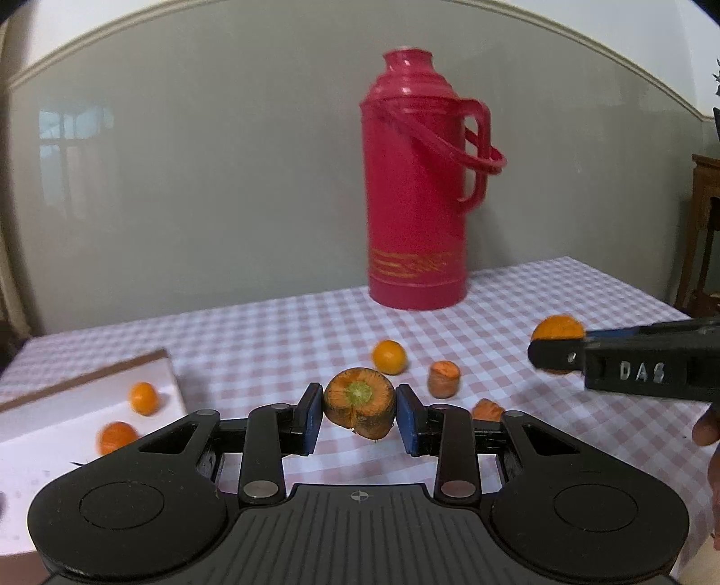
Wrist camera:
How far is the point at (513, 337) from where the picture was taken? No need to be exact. That's 38 cm.
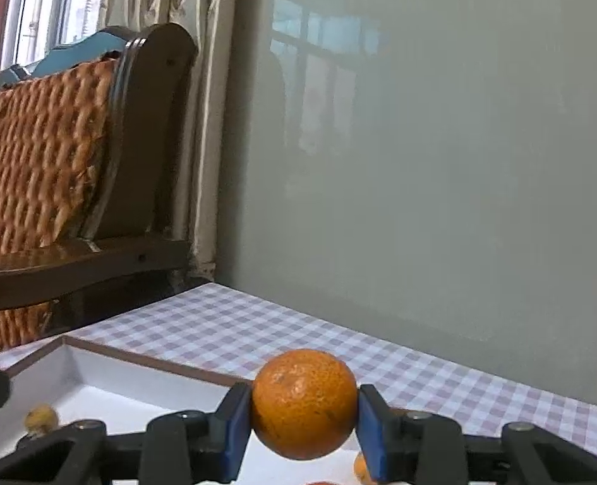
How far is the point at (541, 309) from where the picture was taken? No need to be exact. That's 50 cm.
